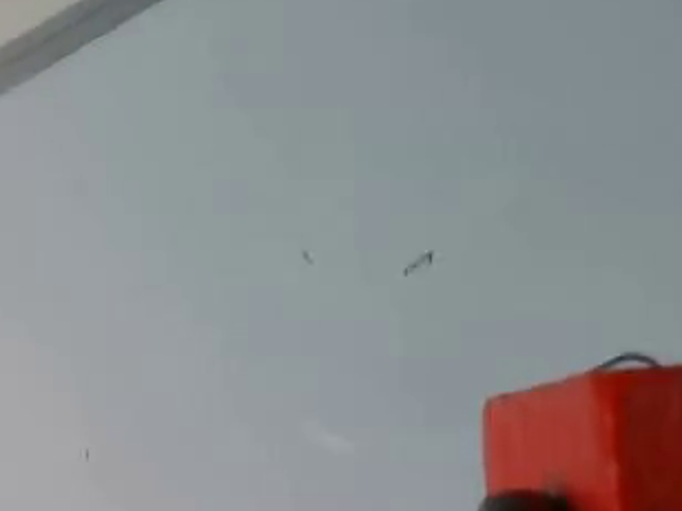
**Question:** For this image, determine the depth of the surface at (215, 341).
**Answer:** 0.470 meters

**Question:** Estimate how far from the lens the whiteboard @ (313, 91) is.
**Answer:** 0.504 meters

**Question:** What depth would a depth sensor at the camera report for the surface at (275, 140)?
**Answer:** 0.497 meters

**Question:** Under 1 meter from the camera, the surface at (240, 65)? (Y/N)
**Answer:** Y

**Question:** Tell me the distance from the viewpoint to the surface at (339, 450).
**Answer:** 0.456 meters

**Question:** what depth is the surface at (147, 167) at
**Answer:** 0.494 meters

